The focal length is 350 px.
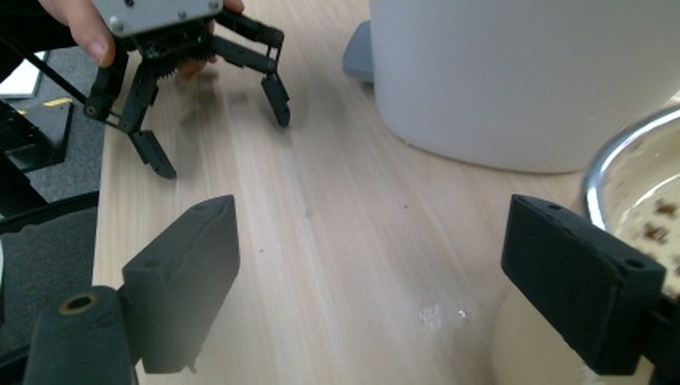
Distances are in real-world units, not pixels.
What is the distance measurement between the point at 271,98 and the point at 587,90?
205 millimetres

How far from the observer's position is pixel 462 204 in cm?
23.7

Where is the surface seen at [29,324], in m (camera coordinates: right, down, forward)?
(-0.251, 0.108, 0.281)

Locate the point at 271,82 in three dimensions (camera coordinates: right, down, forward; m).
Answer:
(-0.052, -0.084, 0.267)

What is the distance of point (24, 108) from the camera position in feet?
4.490

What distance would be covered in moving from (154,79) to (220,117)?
0.064 meters

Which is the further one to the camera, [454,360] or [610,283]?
[454,360]

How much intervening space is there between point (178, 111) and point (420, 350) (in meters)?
0.275

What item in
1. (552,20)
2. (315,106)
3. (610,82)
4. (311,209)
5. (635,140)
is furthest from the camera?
(315,106)

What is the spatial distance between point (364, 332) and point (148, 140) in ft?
0.645

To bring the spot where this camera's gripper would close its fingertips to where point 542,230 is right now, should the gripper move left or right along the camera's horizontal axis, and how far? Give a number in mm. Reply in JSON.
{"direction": "right", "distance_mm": 40}

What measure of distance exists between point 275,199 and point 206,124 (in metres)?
0.105

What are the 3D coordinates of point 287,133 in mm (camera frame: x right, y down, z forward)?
(-42, -47, 285)

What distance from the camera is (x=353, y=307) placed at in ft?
0.677

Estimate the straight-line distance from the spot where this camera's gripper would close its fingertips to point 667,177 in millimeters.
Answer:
100

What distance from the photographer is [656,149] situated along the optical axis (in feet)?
0.348

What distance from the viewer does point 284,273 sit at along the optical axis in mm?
221

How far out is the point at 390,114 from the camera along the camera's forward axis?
0.257 metres

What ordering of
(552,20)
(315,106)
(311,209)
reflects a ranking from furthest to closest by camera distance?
(315,106) > (311,209) > (552,20)

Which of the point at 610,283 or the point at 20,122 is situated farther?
the point at 20,122

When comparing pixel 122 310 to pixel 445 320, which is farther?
pixel 445 320

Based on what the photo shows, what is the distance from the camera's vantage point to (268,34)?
264 millimetres

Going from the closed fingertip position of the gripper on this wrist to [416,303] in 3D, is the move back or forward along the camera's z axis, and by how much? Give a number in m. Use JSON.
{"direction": "forward", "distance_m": 0.092}

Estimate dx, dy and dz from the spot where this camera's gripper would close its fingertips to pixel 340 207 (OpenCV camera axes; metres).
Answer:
(-0.008, 0.004, 0.132)

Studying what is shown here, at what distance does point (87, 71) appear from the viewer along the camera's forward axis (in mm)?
1465

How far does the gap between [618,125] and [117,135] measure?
369mm

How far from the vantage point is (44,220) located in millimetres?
432
